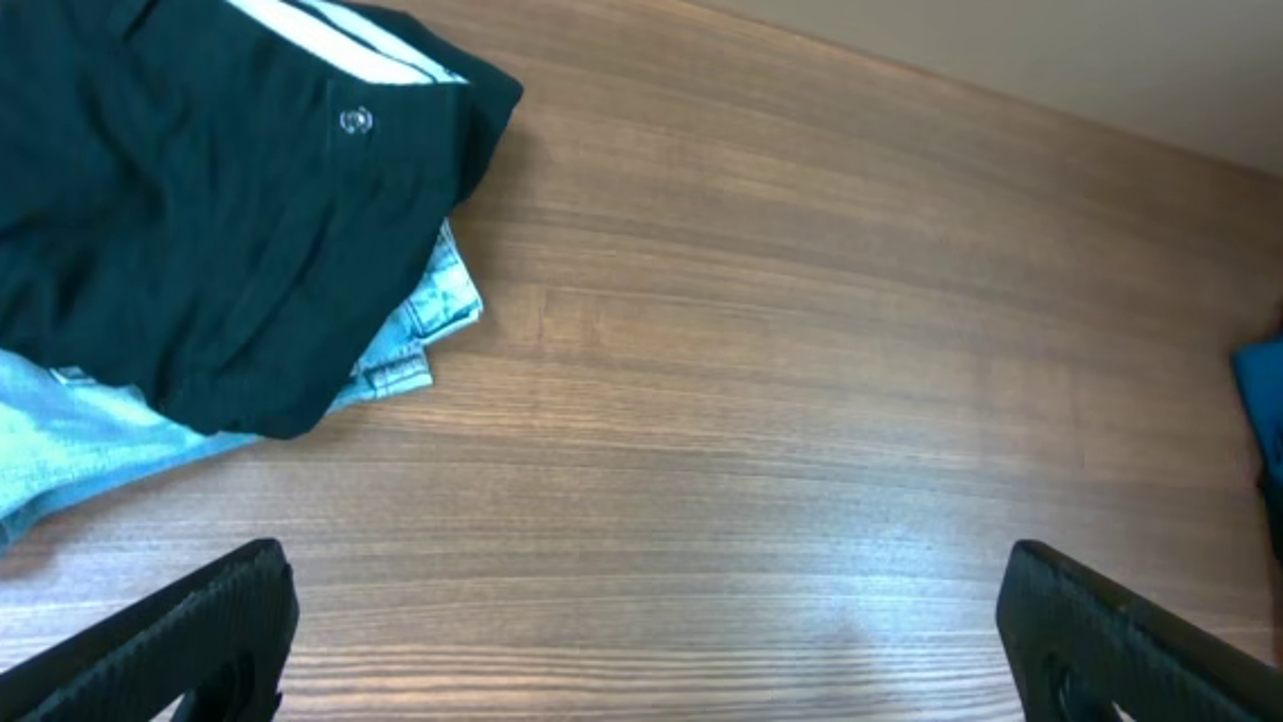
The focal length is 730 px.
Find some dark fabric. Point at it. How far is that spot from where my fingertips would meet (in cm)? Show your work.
Where the fingertips would meet: at (645, 577), depth ≈ 9.5 cm
Dark fabric: at (183, 235), depth ≈ 35.1 cm
Forward = object depth − fingertip depth = 35.1 − 9.5 = 25.6 cm
Right of the fingertips ≈ -22.6 cm
Down from the fingertips ≈ -7.3 cm
Straight-line distance = √(forward² + right² + down²) = √(25.6² + (-22.6)² + (-7.3)²) = 34.9 cm
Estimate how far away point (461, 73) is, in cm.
44.3
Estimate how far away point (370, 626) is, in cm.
39.2
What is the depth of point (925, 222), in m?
0.641
